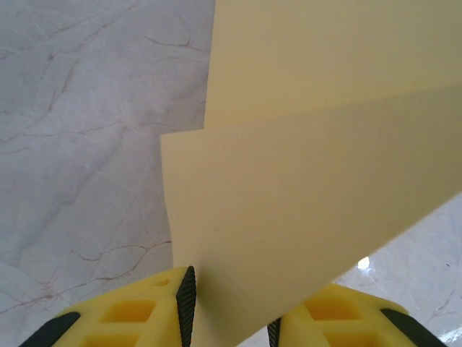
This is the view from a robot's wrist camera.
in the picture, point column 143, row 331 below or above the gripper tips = below
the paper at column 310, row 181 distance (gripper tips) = 4.5 cm
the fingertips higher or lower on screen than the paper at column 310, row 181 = lower
